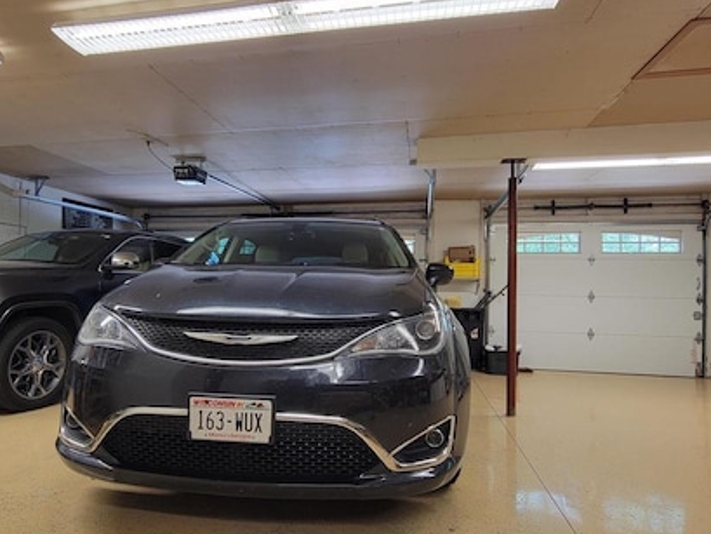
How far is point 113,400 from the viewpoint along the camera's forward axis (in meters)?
1.51

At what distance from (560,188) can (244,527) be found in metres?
6.28

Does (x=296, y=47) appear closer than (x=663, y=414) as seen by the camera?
Yes

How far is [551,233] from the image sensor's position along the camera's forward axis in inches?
291

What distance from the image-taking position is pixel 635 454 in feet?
10.0

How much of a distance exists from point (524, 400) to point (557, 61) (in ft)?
9.81

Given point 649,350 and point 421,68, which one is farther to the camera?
point 649,350

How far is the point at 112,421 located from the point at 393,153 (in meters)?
4.22

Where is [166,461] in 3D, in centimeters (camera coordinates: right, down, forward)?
(-62, 63, 151)

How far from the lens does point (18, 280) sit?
3.17m

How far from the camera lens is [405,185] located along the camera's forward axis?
6.73 meters

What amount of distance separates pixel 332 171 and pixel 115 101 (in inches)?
108

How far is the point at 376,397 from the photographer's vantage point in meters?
1.51

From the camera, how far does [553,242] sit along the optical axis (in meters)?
7.38

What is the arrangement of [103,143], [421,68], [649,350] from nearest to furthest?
[421,68], [103,143], [649,350]

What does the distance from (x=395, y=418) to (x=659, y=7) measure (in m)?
2.43

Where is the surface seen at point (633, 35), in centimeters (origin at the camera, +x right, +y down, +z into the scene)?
(152, -128, 279)

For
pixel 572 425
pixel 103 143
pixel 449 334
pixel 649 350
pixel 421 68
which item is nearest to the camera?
pixel 449 334

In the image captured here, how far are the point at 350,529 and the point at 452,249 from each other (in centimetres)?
601

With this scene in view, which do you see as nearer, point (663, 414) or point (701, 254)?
point (663, 414)

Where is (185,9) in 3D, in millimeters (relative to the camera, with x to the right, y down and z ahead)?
(-879, -1316, 2396)

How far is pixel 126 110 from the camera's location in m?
3.85

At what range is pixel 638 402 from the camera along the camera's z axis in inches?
192
